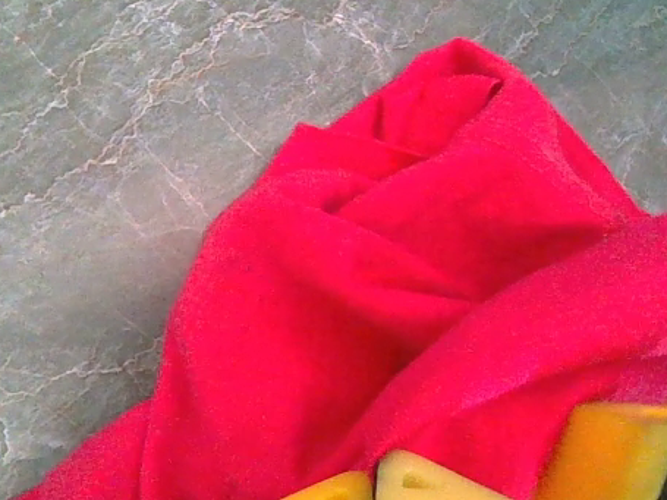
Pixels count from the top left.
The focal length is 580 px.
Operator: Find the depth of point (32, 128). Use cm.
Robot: 15.6 cm.
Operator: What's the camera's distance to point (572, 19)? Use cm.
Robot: 22.1 cm.
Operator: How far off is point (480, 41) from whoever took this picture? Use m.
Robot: 0.206 m.
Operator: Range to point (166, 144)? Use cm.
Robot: 16.7 cm.
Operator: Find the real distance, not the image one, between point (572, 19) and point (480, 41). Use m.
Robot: 0.046 m.
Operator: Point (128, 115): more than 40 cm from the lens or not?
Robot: Nope.
